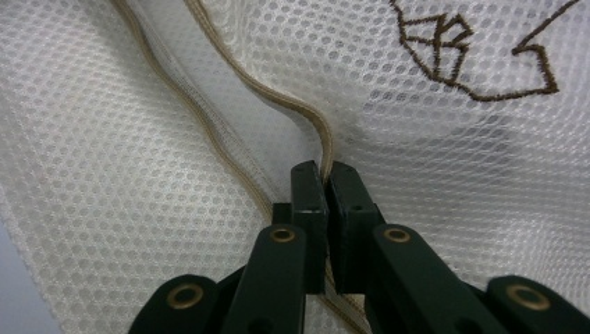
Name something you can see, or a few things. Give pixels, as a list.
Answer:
- arrow (475,57)

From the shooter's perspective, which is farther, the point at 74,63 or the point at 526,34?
the point at 74,63

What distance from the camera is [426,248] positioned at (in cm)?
6.6

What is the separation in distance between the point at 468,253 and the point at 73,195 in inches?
5.62

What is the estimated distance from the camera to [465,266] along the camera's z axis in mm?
109

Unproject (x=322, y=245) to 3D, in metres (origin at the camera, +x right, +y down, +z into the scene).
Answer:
(0.007, 0.021, 0.080)

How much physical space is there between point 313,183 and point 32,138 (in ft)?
0.340

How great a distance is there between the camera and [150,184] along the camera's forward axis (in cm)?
11.8

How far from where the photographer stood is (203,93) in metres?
0.119

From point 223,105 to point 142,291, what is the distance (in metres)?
0.073

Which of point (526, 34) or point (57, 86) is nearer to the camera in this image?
point (526, 34)

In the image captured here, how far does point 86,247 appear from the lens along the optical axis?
0.103 metres

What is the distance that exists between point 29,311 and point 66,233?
26 mm

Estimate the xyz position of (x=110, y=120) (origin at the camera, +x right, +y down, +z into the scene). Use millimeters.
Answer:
(-74, -19, 121)

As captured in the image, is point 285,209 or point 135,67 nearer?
point 285,209

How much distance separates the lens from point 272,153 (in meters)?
0.119

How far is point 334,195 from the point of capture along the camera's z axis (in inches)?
3.43

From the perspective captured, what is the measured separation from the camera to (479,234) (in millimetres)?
105
